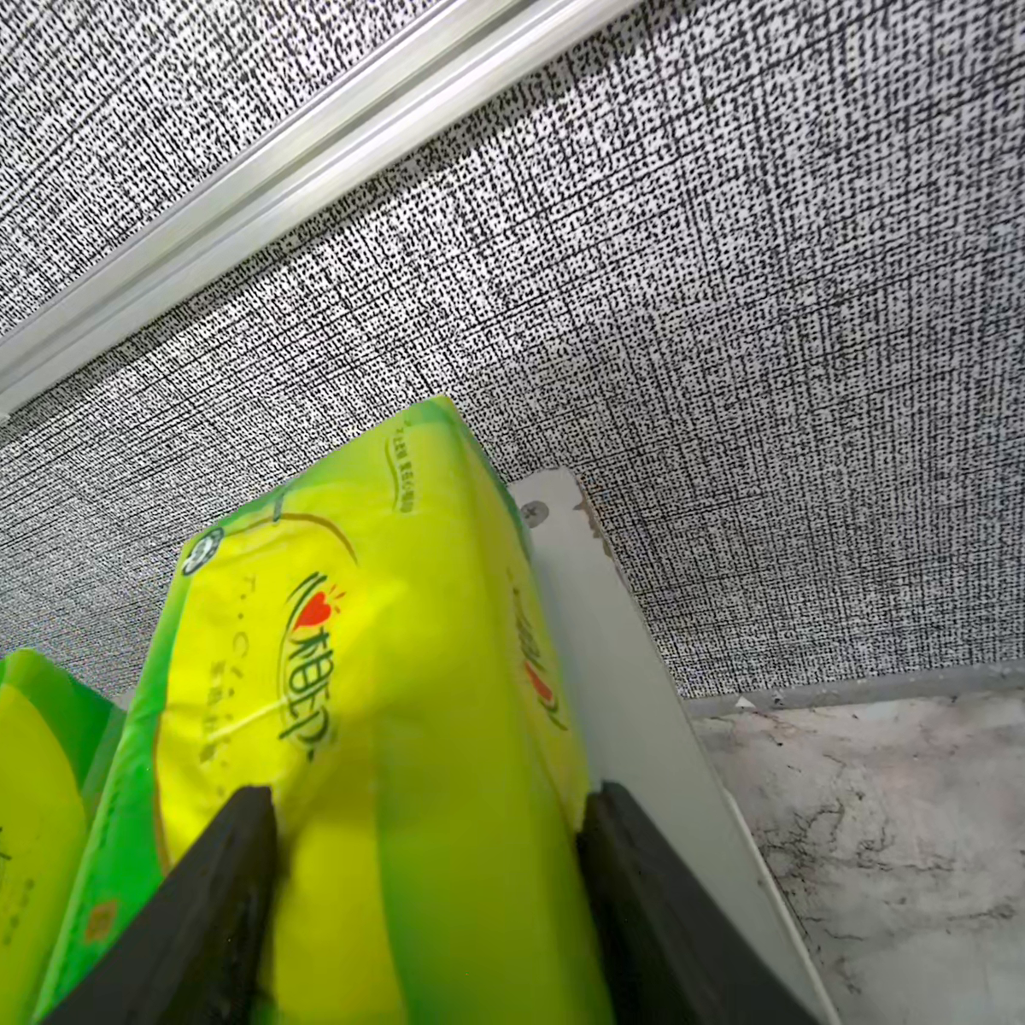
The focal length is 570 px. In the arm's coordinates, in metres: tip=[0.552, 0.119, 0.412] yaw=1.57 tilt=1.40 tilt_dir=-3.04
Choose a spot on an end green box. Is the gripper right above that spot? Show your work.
End green box: at (385, 664)
Going straight down, the gripper lands at: (431, 825)
Offset right in the picture ≈ 0.002 m
Offset up in the picture ≈ 0.016 m
Picture right, in the arm's axes = (cos(yaw), sin(yaw)) = (cos(1.57), sin(1.57)) = (0.001, 1.000)
Picture up, in the arm's axes = (-sin(yaw), cos(yaw)) = (-1.000, 0.001)
Move = offset right × picture right + offset up × picture up = 0.002 × (0.001, 1.000) + 0.016 × (-1.000, 0.001) = (-0.016, 0.002) m
Target = tip + move = (0.552, 0.119) + (-0.016, 0.002) = (0.536, 0.121) m
Length of the move = √((-0.016)² + 0.002²) = 0.016 m
Lined up (within 0.02 m)? 0.016 < 0.02, so yes
